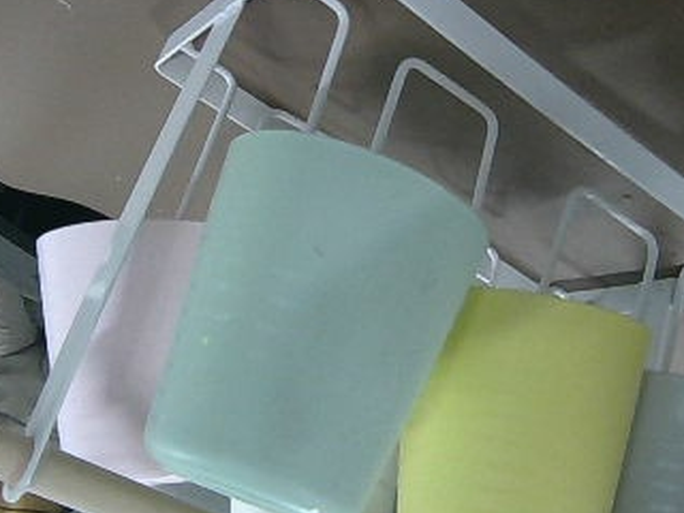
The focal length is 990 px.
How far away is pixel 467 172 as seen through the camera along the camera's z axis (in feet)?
1.321

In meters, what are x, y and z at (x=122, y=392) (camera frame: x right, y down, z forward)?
(-0.069, 0.042, 0.315)

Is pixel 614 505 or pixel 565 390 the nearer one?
pixel 565 390

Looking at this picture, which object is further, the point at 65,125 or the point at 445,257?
the point at 65,125

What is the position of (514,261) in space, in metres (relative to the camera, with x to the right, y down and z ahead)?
(0.081, 0.002, 0.465)

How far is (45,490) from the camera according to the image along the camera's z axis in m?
0.276

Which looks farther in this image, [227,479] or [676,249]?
[676,249]

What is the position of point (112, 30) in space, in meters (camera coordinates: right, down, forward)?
(-0.092, -0.090, 0.397)

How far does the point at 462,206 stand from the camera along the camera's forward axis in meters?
0.244

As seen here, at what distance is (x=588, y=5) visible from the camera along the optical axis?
0.941 ft

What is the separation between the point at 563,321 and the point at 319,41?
0.142 meters

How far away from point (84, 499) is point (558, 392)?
0.440 ft

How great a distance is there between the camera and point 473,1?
302 millimetres

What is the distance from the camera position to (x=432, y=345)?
0.246 meters

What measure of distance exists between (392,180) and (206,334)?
0.057 m

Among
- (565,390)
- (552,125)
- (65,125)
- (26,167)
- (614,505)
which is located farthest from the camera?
(26,167)

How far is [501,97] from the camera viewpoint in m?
0.342

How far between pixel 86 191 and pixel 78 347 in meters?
0.314

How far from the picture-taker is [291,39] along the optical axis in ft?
1.175

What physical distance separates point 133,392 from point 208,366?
0.091 meters

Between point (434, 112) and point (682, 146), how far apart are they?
0.089 meters

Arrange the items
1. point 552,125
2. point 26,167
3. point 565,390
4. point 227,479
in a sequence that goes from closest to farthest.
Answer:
point 227,479
point 565,390
point 552,125
point 26,167

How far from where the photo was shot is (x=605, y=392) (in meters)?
0.277
